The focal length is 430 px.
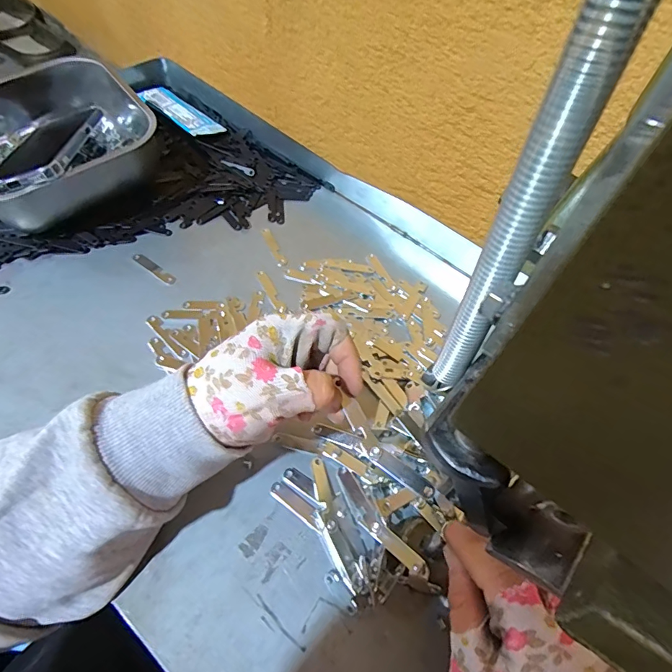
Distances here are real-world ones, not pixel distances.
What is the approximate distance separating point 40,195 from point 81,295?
9.2 cm

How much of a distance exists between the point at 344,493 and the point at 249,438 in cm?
11.1

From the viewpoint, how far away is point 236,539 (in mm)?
292

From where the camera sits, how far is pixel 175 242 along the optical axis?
1.438ft

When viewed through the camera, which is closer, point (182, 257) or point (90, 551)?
point (90, 551)

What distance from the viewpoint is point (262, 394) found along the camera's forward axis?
22.5 cm

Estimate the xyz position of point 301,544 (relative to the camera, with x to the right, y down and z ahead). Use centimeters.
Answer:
(-2.3, 14.1, 29.4)

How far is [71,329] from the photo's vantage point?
36.6 centimetres

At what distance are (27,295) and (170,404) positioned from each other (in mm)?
252

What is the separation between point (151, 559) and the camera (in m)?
0.281

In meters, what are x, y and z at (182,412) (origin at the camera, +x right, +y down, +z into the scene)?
(-0.081, 0.041, 0.230)

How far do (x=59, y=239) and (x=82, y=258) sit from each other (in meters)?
0.032

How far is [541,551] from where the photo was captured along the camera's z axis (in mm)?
175

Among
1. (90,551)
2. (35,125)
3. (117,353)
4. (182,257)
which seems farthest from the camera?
(35,125)

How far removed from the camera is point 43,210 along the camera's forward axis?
395 mm

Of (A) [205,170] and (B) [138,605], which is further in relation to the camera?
(A) [205,170]

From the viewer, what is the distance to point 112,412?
0.787 ft

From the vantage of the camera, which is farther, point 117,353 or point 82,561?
point 117,353

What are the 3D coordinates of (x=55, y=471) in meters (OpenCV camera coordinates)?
(-0.148, 0.071, 0.228)

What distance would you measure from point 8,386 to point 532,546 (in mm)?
379

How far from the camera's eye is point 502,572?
7.96 inches

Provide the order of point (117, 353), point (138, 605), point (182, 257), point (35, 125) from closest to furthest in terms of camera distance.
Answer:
point (138, 605) < point (117, 353) < point (182, 257) < point (35, 125)

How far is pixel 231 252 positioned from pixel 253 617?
31.1 cm
